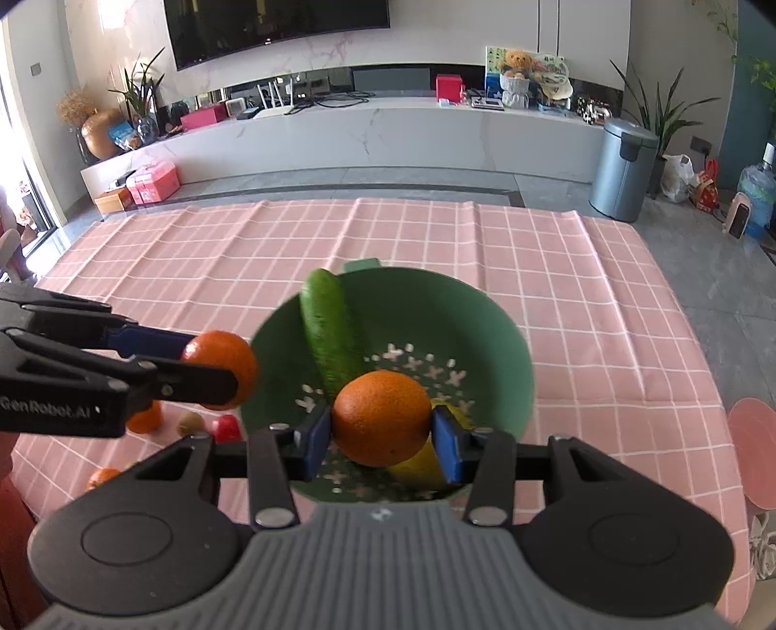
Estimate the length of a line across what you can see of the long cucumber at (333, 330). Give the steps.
True span ≈ 3.6 cm
Endpoints: (307, 341), (354, 323)
Apparent span = √((354 − 307)² + (341 − 323)²) = 50 px
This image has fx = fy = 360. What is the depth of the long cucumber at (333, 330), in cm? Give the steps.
Distance from the camera = focal length × true span / apparent span = 360 × 3.6 / 50 = 25.9 cm
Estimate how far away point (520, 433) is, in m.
0.184
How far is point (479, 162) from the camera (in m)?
1.524
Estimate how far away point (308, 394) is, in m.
0.301
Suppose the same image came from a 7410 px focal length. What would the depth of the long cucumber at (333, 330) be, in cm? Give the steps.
Distance from the camera = focal length × true span / apparent span = 7410 × 3.6 / 50 = 533.5 cm
